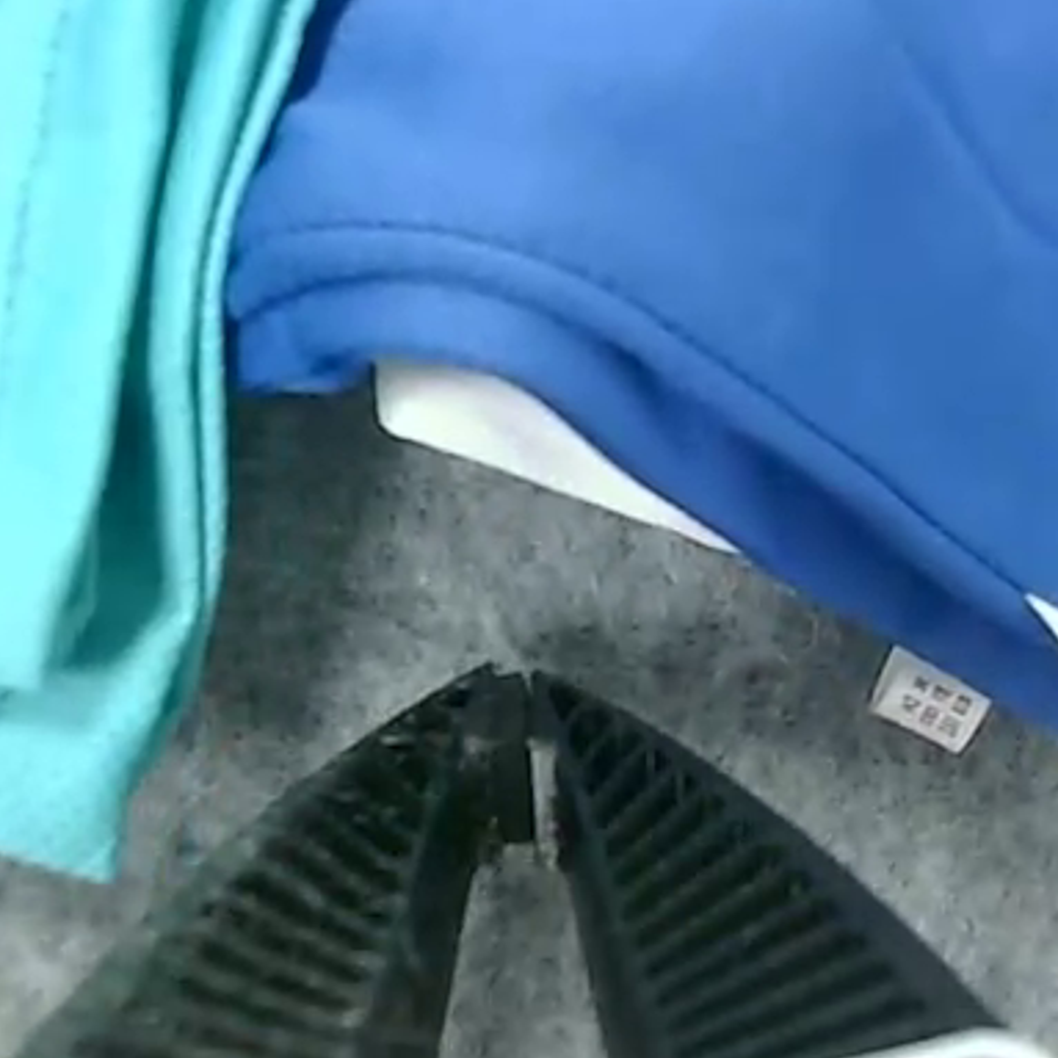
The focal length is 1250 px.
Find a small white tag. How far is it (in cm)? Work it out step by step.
Position in the image: (926, 703)
Endpoints: (880, 677), (976, 725)
Span in pixels = sqrt((976 - 880)^2 + (725 - 677)^2) = 107 px
Actual span: about 1.5 cm
Distance from the camera = focal length * actual span / span in pixels = 1250 * 1.5 / 107 = 17.5 cm
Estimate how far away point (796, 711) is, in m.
0.162
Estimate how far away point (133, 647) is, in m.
0.123
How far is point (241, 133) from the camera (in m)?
0.119
